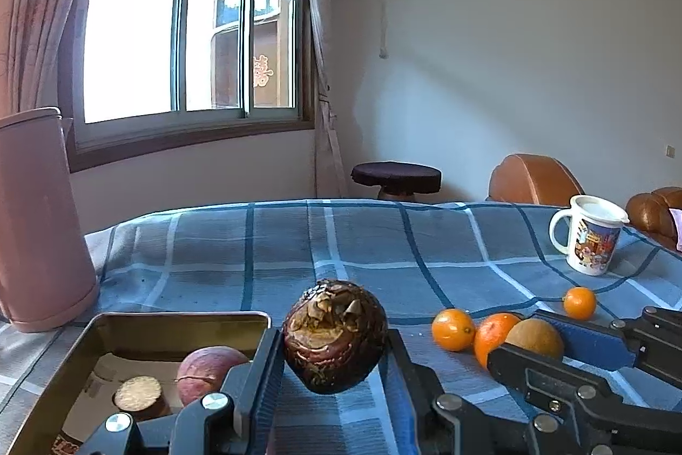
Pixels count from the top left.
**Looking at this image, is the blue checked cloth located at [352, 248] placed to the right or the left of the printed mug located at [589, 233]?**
left

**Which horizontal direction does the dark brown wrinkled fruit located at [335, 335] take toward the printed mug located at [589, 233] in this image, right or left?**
right

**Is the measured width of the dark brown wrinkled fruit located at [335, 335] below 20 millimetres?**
nope

